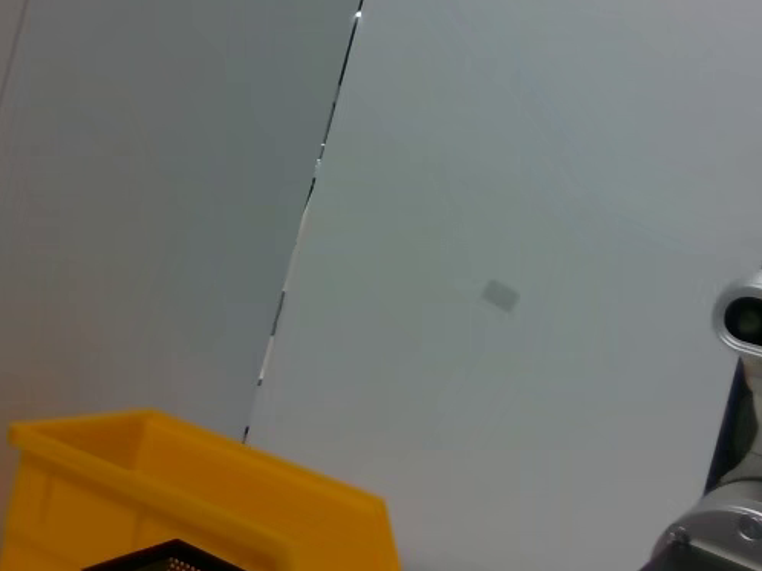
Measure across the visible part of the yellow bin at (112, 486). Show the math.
Actual size ~ 21.5 cm
Edge pixels: (11, 503), (381, 503)
Apparent size = 381 - 11 = 370 px
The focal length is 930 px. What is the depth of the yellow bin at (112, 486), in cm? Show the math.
Distance = focal length * actual size / apparent size = 930 * 21.5 / 370 = 54.0 cm
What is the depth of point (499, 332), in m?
0.828
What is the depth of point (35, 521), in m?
0.518
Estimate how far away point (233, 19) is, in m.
0.705
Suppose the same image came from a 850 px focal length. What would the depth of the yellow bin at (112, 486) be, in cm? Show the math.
Distance = focal length * actual size / apparent size = 850 * 21.5 / 370 = 49.4 cm
